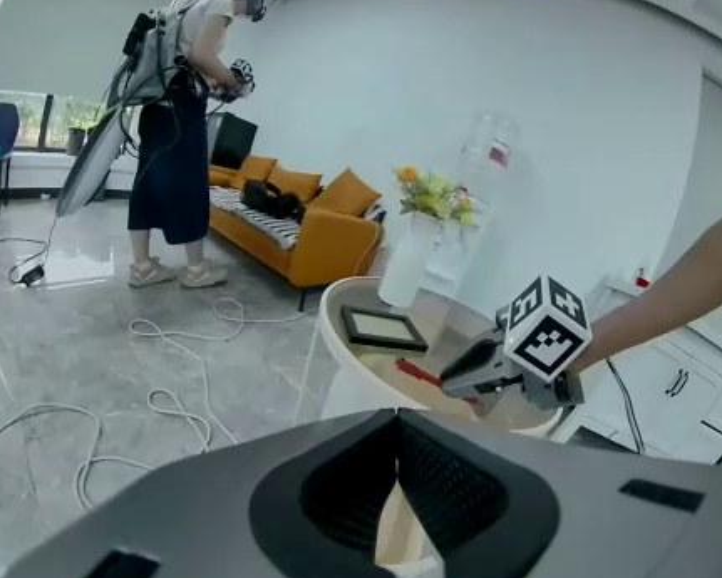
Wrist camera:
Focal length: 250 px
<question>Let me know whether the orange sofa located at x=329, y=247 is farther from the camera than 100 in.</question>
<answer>No</answer>
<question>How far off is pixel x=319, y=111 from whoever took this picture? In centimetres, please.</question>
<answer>184.4 cm</answer>
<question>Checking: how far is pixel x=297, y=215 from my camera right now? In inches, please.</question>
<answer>61.3 in</answer>
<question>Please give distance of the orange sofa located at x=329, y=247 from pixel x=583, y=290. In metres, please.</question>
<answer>1.412 m</answer>
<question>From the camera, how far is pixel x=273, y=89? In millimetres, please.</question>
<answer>2108 mm</answer>
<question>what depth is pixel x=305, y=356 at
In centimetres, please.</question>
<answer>104.2 cm</answer>
